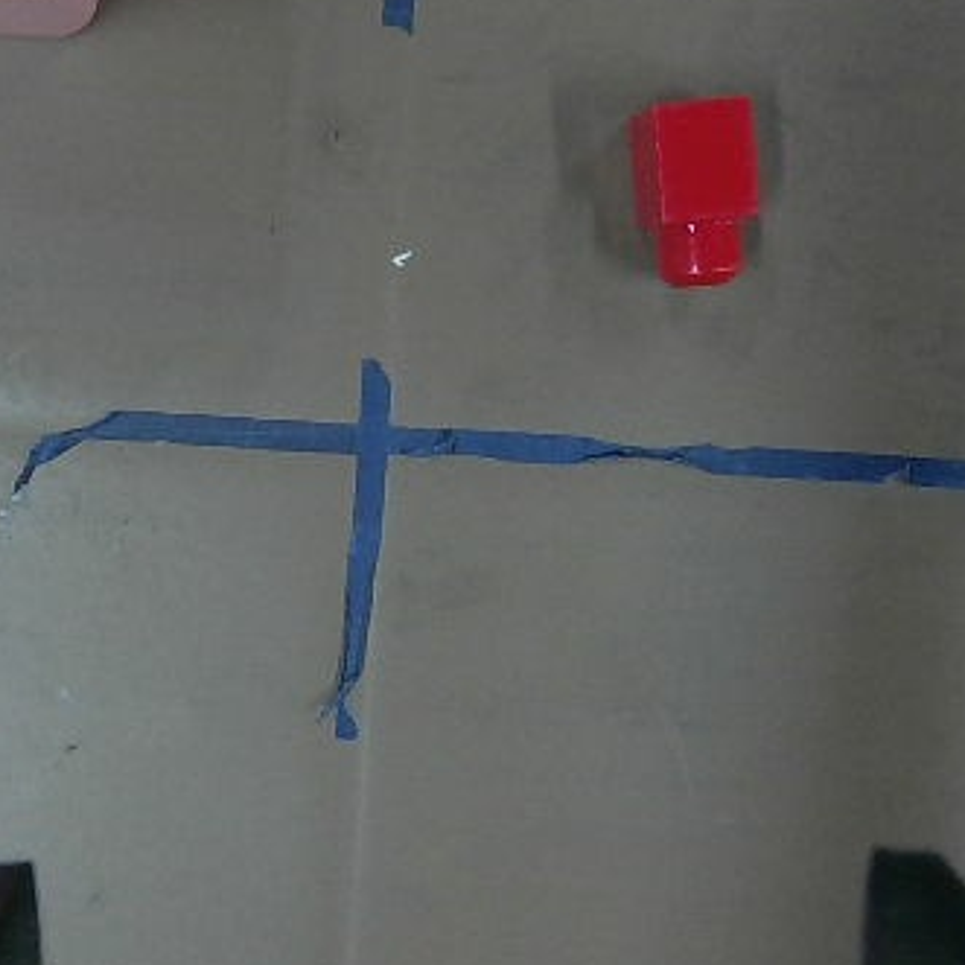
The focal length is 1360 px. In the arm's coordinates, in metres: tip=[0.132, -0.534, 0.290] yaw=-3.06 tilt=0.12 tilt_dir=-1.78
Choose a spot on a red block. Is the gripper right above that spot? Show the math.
Red block: pixel (692, 150)
Going straight down, the gripper lands at: (354, 572)
Offset right in the image ≈ 0.104 m
Offset up in the image ≈ 0.132 m
Image right, in the arm's axes = (cos(yaw), sin(yaw)) = (cos(-3.06), sin(-3.06)) = (-0.997, -0.082)
Image up, in the arm's axes = (-sin(yaw), cos(yaw)) = (0.082, -0.997)
Move = offset right × image right + offset up × image up = 0.104 × (-0.997, -0.082) + 0.132 × (0.082, -0.997) = (-0.093, -0.140) m
Target = tip + move = (0.132, -0.534) + (-0.093, -0.140) = (0.039, -0.674) m
Length of the move = √((-0.093)² + (-0.140)²) = 0.168 m
Lined up (within 0.02 m)? 0.168 ≥ 0.02, so no
